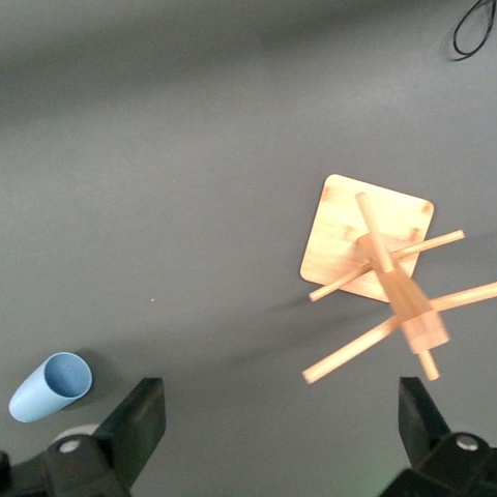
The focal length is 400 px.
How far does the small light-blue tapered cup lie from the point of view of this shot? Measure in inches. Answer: around 25.1 inches
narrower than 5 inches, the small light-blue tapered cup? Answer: yes
